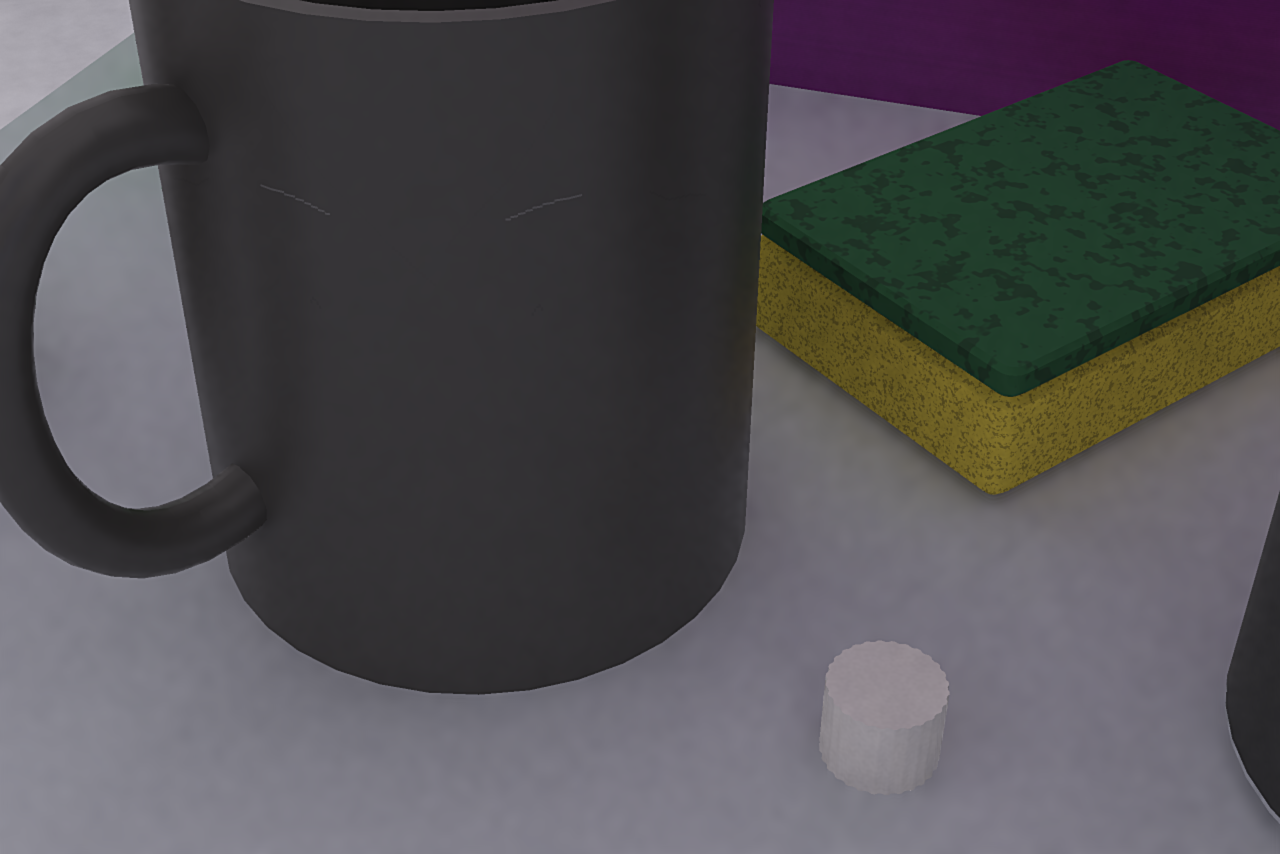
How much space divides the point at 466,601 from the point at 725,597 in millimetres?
48

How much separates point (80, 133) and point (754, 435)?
142 mm

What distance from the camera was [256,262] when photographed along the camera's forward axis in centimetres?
23.7

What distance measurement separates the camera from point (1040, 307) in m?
0.309

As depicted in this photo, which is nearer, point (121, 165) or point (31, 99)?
point (121, 165)

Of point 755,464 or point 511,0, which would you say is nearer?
point 511,0

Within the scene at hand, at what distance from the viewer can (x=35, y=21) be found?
6.731 feet

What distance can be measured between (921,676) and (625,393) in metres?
0.059

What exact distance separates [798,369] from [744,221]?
8.9cm

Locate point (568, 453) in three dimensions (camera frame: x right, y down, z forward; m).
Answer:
(-0.010, 0.004, 0.251)

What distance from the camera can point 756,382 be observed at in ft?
1.111

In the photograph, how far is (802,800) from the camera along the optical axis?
260 millimetres

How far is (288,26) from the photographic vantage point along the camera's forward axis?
0.212 metres

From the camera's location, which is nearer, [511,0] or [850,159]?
[511,0]

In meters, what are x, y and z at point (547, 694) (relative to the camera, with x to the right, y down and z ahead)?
(-0.014, 0.040, 0.276)

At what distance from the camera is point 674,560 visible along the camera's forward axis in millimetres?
276

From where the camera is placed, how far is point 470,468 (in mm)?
249
